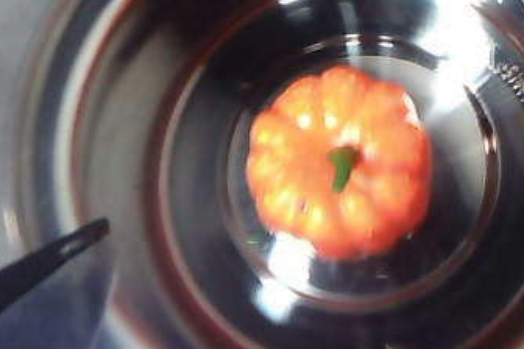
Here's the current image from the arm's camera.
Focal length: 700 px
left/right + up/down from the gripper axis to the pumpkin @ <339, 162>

In the gripper's own frame, pointing the fingers straight at the pumpkin @ <339, 162> calls for a shift of 4 mm to the left and 46 mm down.

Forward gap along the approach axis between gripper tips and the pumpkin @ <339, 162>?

In the pointing direction, the distance still to close between the jaws and the pumpkin @ <339, 162> is 126 mm.

